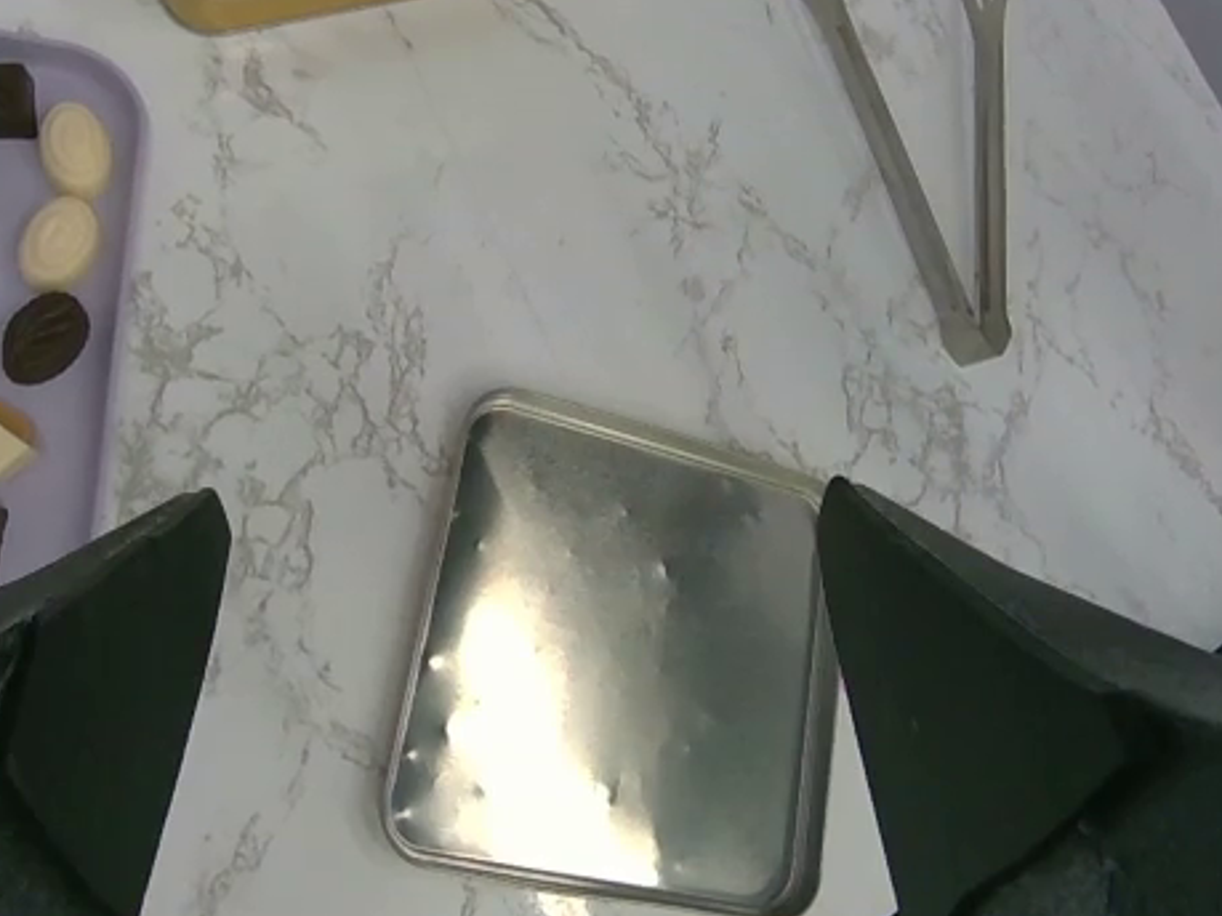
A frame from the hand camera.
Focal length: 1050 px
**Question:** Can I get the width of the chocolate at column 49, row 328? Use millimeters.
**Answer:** Probably around 25 mm.

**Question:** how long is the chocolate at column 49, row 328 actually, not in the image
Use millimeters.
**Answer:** Around 35 mm long.

